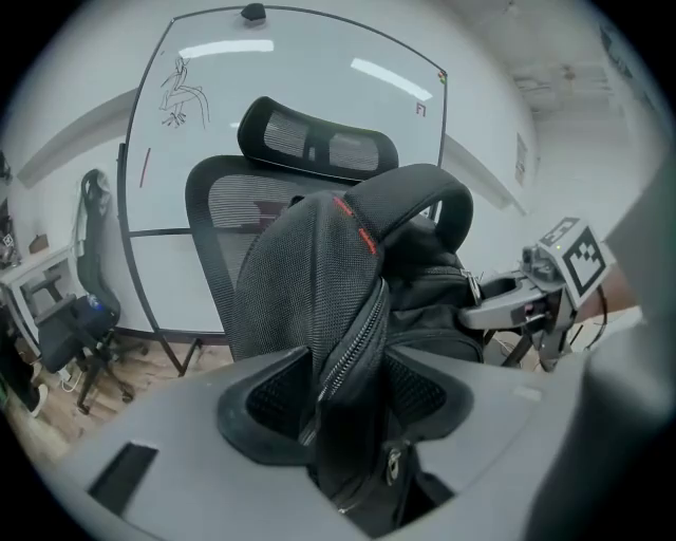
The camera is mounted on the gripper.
distance from camera to the surface at (284, 238) - 4.5 inches
camera-to-surface at (213, 167) distance - 8.4 inches
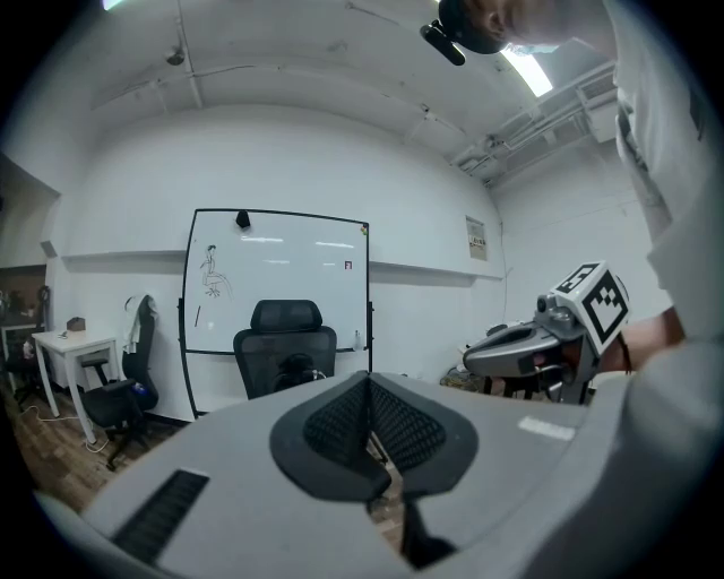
distance from camera to the bag @ (296, 370) - 23.4 inches
camera-to-chair @ (285, 343) distance - 32.2 inches
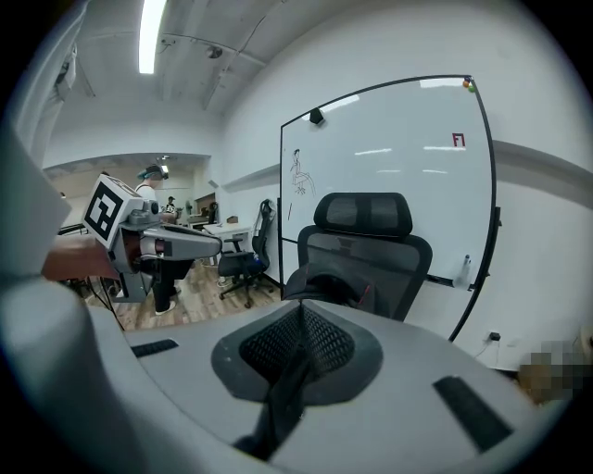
distance from camera to the bag @ (324, 282) - 13.1 inches
camera-to-surface at (206, 124) distance - 84.9 inches
